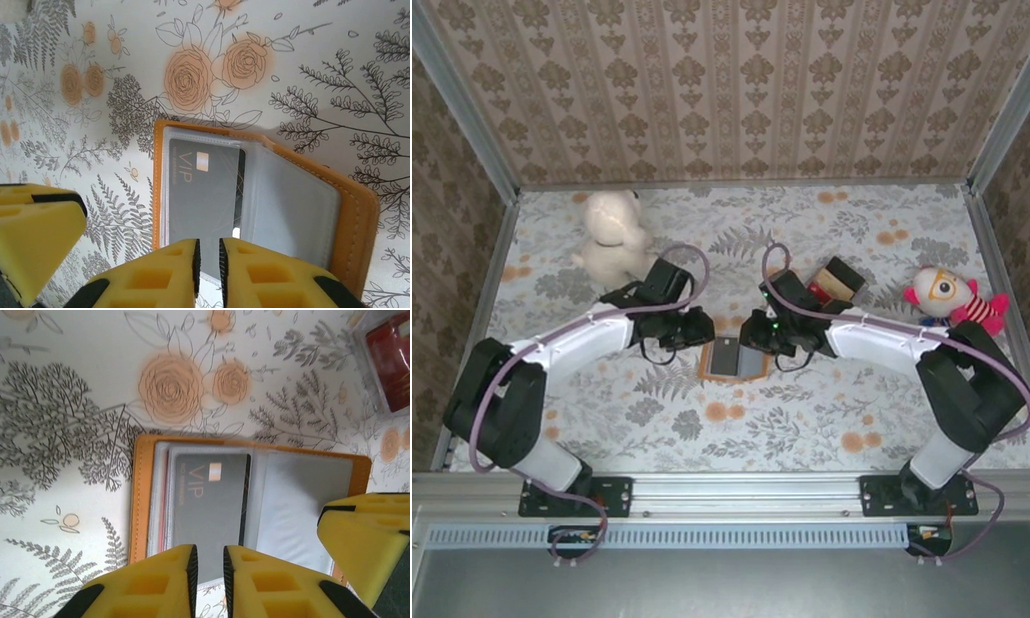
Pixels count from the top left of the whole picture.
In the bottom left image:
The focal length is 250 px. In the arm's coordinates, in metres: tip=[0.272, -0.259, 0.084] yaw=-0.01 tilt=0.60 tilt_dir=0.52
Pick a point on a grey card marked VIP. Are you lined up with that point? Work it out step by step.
Grey card marked VIP: at (211, 495)
Going straight down, the gripper lands at: (158, 510)
Gap right in the picture ≈ 0.034 m
Gap up in the picture ≈ 0.003 m
Picture right, in the arm's axes = (cos(yaw), sin(yaw)) = (cos(-0.01), sin(-0.01)) = (1.000, -0.010)
Picture up, in the arm's axes = (-sin(yaw), cos(yaw)) = (0.010, 1.000)
Move = gap right * picture right + gap up * picture up = 0.034 * (1.000, -0.010) + 0.003 * (0.010, 1.000) = (0.034, 0.003) m
Goal = tip + move = (0.272, -0.259) + (0.034, 0.003) = (0.306, -0.256) m
Distance to move = sqrt(0.034^2 + 0.003^2) = 0.034 m
Lined up (within 0.02 m)? 0.034 >= 0.02, so no
